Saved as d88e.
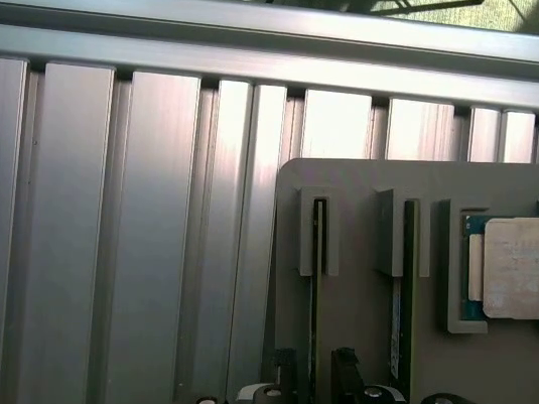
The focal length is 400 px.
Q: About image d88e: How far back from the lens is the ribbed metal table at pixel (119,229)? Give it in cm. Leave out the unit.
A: 18.5
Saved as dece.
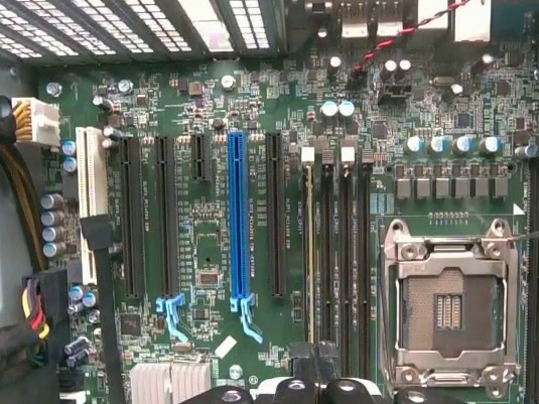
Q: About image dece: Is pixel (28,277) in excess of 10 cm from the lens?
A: yes
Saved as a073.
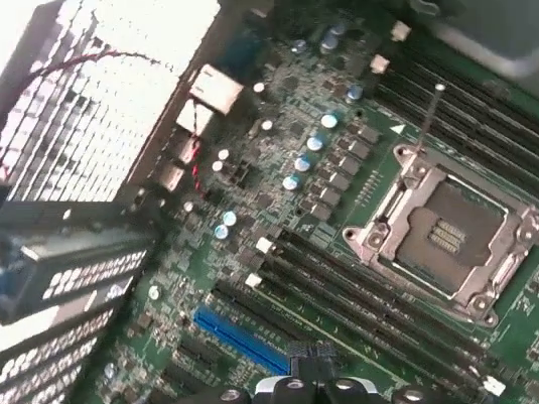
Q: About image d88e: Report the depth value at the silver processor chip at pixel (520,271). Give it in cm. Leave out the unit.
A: 16.1
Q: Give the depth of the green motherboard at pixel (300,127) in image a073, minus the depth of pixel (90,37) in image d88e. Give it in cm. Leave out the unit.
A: 4.4
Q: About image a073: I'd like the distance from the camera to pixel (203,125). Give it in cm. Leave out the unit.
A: 21.4
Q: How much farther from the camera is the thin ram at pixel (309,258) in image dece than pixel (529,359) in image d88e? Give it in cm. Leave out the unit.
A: 4.8
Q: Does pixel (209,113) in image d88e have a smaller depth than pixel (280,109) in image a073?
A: yes
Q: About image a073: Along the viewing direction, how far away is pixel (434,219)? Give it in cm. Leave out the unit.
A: 22.1
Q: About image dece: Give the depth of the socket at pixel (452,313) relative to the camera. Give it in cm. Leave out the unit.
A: 21.4
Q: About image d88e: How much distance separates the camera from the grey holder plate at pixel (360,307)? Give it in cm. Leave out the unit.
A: 17.4
